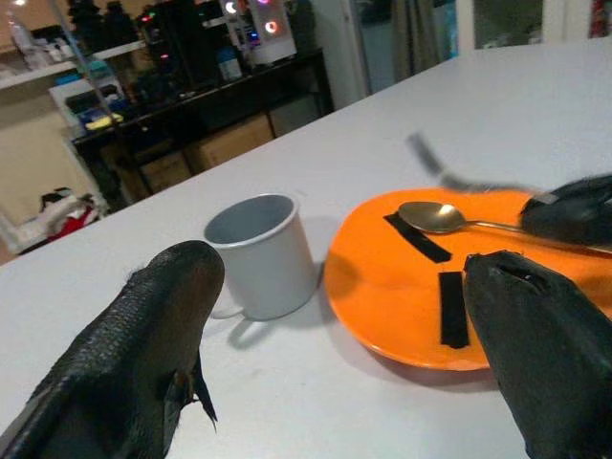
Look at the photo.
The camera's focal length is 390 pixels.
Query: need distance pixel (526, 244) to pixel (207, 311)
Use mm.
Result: 287
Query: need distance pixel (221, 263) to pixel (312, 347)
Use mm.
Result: 199
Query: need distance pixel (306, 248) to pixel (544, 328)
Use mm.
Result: 256
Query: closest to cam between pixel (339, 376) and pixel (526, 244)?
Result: pixel (339, 376)
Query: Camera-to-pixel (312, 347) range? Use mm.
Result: 280
